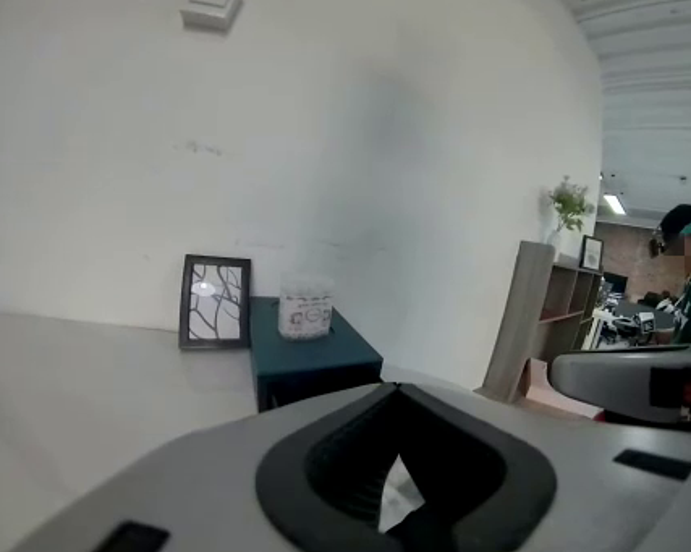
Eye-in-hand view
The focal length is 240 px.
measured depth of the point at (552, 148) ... 67 cm
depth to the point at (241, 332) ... 40 cm
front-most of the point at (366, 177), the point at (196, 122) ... the point at (196, 122)
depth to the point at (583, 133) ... 75 cm
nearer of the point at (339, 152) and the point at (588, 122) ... the point at (339, 152)
